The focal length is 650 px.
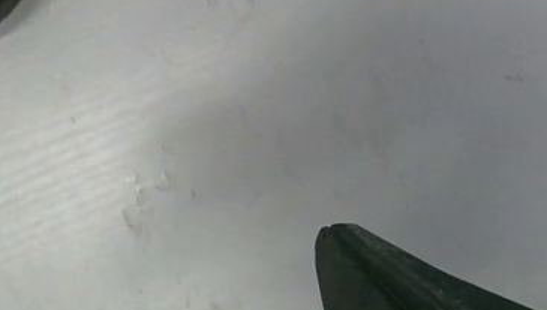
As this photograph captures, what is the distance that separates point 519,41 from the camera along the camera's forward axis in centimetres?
26.2

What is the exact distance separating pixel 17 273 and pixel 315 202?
13.0 centimetres

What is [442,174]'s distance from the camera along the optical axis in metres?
0.266

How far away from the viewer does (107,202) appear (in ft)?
0.871

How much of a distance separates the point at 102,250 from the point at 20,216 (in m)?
0.039

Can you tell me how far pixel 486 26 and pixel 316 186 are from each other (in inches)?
3.41

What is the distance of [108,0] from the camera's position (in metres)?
0.257

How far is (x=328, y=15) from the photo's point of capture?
0.852 ft

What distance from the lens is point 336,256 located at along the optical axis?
140mm

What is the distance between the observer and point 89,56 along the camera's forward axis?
25.9cm

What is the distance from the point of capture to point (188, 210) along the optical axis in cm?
26.6

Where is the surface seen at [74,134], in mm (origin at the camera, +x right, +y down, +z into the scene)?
(-83, -9, 263)

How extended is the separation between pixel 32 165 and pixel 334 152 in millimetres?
125

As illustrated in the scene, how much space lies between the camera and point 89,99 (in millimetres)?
261

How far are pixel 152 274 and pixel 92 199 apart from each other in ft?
0.132

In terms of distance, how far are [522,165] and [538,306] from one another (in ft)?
0.179

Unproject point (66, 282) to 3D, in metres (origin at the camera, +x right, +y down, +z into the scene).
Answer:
(-0.088, 0.055, 0.269)

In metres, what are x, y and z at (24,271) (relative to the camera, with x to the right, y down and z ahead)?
(-0.107, 0.051, 0.268)
